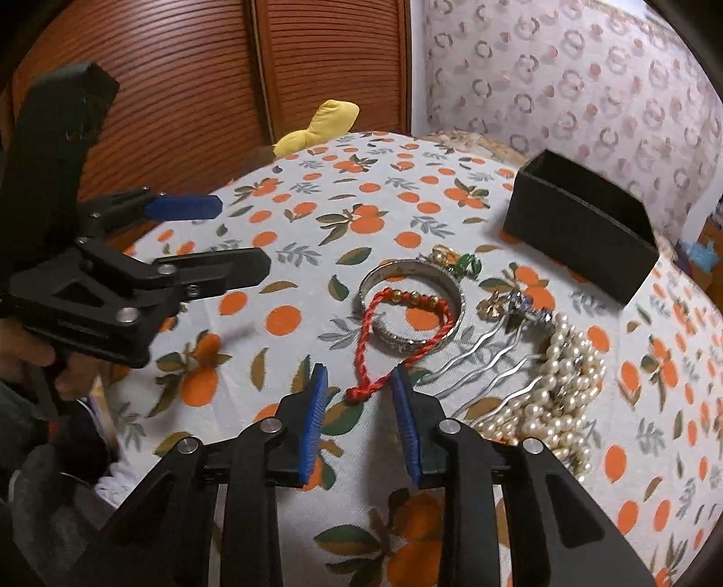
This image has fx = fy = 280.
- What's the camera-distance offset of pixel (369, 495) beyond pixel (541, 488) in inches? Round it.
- Pixel (369, 495) sits 2 inches further back.
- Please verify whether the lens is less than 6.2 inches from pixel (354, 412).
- yes
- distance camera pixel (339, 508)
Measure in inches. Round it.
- 4 inches or so.
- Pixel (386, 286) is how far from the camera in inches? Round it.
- Estimated at 7 inches.
